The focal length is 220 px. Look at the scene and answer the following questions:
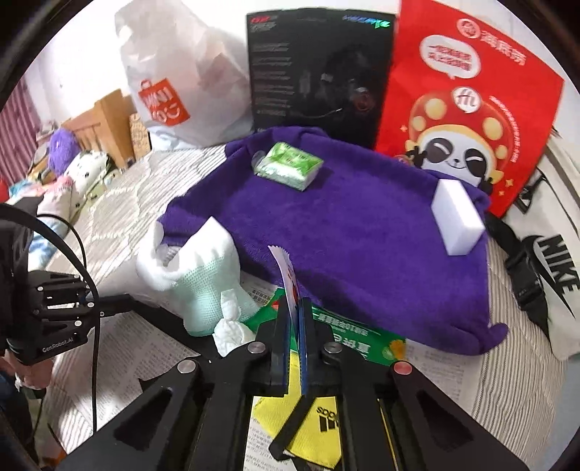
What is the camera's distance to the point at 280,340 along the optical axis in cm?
8.4

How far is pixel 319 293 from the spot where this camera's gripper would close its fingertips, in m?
0.047

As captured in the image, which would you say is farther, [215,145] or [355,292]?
[215,145]

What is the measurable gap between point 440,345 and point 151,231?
10.57 inches

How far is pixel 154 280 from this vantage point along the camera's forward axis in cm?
14.0

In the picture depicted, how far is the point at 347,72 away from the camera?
218 millimetres

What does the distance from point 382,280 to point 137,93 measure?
457 millimetres

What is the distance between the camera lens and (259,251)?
0.182m

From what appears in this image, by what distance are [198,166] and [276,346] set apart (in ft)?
1.096

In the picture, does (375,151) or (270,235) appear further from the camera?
(375,151)

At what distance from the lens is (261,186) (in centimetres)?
27.7

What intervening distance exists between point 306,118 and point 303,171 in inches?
4.48

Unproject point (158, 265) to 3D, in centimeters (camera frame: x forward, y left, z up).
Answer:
(14.2, 10.1, -1.4)

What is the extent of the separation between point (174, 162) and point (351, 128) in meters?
0.304

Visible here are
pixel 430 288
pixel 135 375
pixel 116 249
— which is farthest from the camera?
pixel 116 249

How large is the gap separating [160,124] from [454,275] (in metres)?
0.495

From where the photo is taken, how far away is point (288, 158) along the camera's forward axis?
269 millimetres

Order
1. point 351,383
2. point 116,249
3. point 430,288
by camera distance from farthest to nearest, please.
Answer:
1. point 116,249
2. point 430,288
3. point 351,383

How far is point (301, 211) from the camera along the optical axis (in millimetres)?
250

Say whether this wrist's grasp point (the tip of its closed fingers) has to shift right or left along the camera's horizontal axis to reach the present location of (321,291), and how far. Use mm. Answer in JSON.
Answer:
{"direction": "right", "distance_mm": 20}

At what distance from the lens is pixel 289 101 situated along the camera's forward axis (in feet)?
0.944

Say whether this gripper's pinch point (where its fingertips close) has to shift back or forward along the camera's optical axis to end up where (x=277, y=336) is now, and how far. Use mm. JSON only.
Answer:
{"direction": "back", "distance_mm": 43}

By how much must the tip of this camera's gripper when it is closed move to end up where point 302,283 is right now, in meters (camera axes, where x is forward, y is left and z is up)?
(0.044, -0.005, 0.008)

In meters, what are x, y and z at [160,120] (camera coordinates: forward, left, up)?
(0.287, 0.231, 0.217)

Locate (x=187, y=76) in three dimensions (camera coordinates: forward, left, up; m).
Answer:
(0.226, 0.156, 0.247)

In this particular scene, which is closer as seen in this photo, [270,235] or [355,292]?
[355,292]

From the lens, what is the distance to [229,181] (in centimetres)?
26.4
